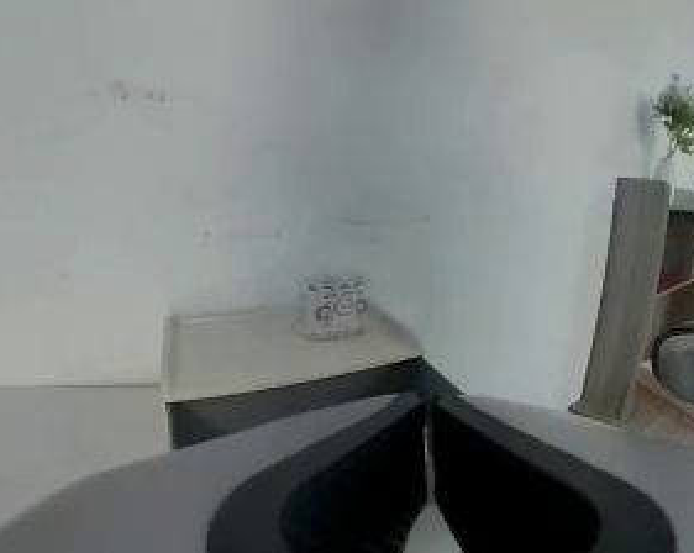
(1) What's the distance to point (374, 233) from the camera position? (Unit: inches) Round it. Say it as you would aloud.
Solution: Nineteen inches.
(2) Report the depth value at point (379, 233). (Unit: inches) Round it. Say it as you would aloud.
Solution: Nineteen inches.
(3) I'd like the distance from the camera to point (351, 329). (Unit: inches) Round it. Say it as you would aloud.
Solution: Sixteen inches.
(4) What's the z-distance of point (692, 388) from the camera? (Unit: inches) Round it. Say it as you would aloud.
Solution: Four inches.
(5) how far away is point (285, 132) from the camera in this shot
(Unit: inches) Round it. Say it as you would aloud.
Solution: Sixteen inches.
